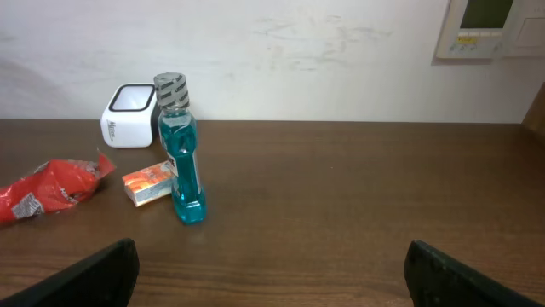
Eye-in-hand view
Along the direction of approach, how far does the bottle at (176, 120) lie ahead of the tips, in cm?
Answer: Roughly 19.6 cm ahead of the tips.
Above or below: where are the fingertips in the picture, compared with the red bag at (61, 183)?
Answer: The fingertips appear below the red bag at (61, 183) in the picture.
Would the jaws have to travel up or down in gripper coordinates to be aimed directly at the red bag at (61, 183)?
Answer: It's down.
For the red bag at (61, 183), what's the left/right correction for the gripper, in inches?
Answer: Should be 10.6 in to the left.
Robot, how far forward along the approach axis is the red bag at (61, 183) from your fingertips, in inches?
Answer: Looks like 9.1 in.
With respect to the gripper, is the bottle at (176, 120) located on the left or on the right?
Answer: Going by the photo, left.
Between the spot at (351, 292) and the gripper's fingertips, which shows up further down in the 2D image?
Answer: In the 2D image, the spot at (351, 292) appears further down.
